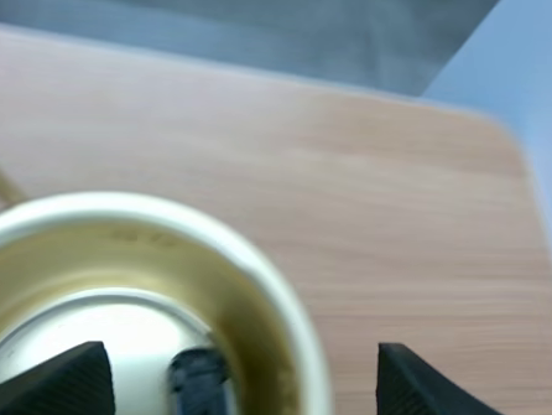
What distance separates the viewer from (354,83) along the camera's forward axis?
3.932ft

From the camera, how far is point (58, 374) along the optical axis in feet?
0.300

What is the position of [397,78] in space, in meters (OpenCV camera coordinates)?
(0.315, -0.332, 1.239)

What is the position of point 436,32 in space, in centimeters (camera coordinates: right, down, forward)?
(44.7, -48.7, 133.5)

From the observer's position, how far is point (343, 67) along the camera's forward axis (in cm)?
121.2

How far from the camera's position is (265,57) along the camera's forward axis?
116.8 cm

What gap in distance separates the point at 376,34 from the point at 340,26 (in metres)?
0.101

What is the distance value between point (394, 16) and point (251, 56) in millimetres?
444

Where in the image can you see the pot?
[271,288]

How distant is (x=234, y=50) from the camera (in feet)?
3.799

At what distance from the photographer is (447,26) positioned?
1352 mm

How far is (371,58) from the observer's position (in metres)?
1.243

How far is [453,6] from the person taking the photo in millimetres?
1386

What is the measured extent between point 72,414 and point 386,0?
1.428m
